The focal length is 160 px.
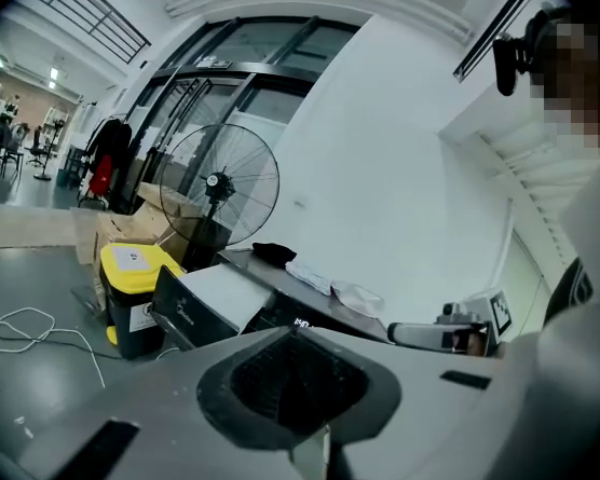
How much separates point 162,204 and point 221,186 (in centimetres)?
42.4

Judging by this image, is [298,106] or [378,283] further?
[298,106]

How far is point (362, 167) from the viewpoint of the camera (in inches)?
44.32

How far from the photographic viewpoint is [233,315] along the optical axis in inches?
11.45

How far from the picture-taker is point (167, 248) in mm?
1137

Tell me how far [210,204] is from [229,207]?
136mm

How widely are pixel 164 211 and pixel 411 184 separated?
1755mm

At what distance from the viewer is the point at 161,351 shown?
659mm

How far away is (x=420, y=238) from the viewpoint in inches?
42.47

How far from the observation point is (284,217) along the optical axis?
1.191 metres

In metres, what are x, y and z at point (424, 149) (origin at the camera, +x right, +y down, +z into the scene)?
(1.029, -0.751, 1.073)

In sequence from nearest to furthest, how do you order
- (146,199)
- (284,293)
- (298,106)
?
(284,293) < (146,199) < (298,106)

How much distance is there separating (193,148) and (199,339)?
2195mm

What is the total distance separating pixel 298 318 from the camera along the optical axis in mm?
390

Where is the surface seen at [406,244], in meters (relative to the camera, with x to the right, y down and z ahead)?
(0.783, 0.027, 1.089)

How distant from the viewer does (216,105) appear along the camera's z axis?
5.420 ft

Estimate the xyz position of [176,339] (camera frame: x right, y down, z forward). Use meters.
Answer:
(-0.239, 0.193, 0.236)

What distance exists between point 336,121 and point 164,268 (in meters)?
1.460

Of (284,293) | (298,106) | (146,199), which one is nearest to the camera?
(284,293)

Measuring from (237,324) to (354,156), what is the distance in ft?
4.195

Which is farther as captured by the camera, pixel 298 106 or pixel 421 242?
pixel 298 106

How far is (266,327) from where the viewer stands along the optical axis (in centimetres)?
39.7
